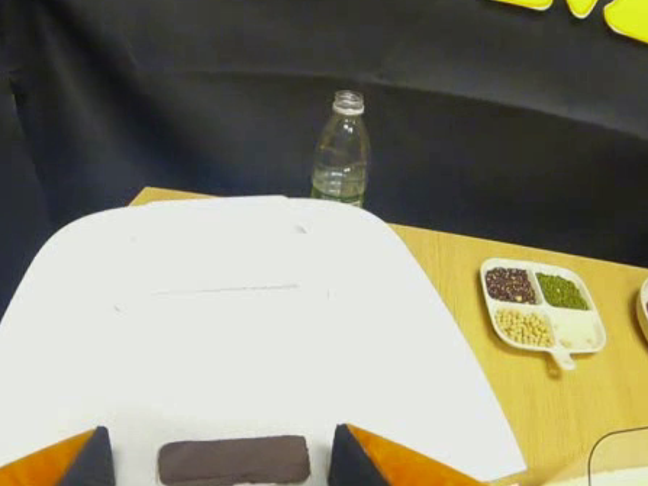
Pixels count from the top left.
Give the depth of the dark button at 234,460 relative to the camera. Write numbers in words. Answer: fifteen centimetres
what is distance of the point at 573,303 to the camera
Write numbers in words. Answer: fifty-two centimetres
Can you tell how much farther the camera is from the bench at 606,405 than from the point at 158,267? Write numbers in words. Answer: fifteen centimetres
More than 20 centimetres between the camera and the point at 442,478? Answer: no
How much distance lies between the bench at 606,405 and the dark button at 234,460, point to point? Write numbers in words. Answer: forty-four centimetres
